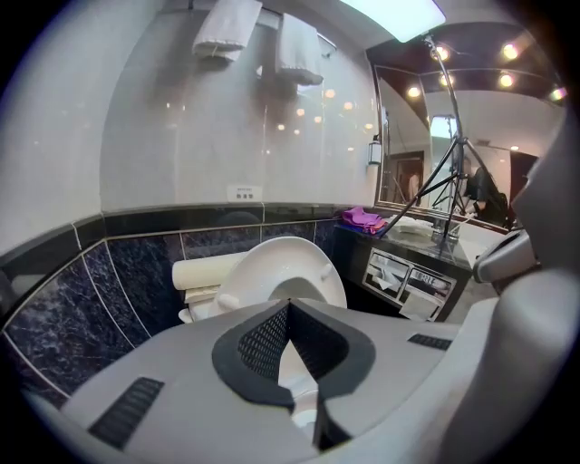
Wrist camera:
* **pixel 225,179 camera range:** 13 inches
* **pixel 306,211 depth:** 20 inches
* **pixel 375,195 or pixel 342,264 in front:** Pixel 342,264
